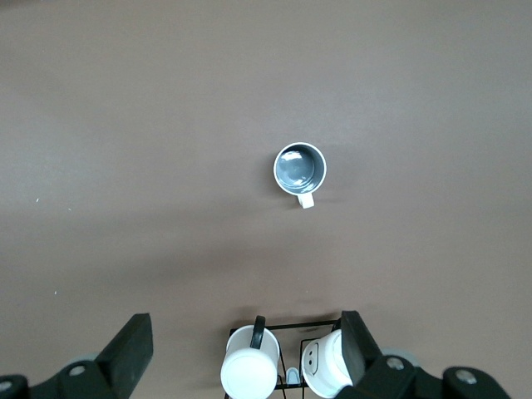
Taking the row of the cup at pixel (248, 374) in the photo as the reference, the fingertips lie above it.
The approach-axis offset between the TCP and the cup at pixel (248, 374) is 28.8 centimeters.
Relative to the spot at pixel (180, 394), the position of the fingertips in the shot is higher.
